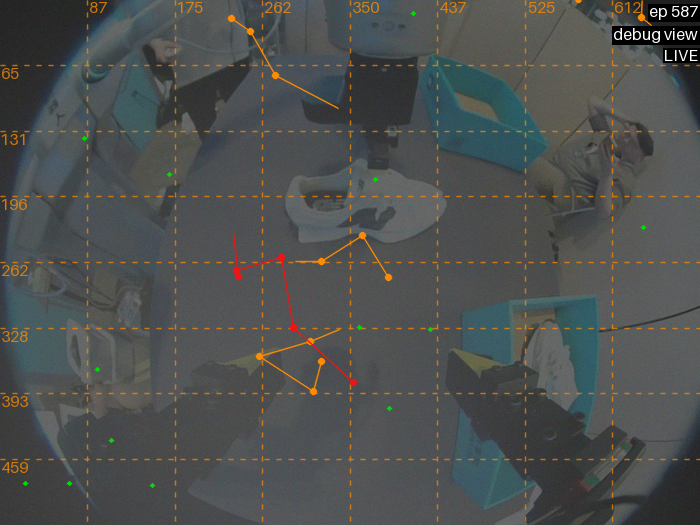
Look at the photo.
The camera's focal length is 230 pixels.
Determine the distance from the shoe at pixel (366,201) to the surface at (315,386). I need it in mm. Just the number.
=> 309
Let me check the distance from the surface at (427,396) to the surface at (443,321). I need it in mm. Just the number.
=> 143
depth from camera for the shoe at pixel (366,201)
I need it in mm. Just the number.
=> 336
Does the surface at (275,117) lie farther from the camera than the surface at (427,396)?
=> yes
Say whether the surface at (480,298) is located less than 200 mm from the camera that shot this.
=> no
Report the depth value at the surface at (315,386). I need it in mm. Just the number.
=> 343
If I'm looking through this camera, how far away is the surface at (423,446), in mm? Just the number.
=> 328
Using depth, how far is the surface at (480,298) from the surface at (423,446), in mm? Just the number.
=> 314
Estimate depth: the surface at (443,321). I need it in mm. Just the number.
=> 397
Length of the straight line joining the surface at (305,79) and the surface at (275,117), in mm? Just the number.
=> 239
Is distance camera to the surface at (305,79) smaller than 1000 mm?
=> yes
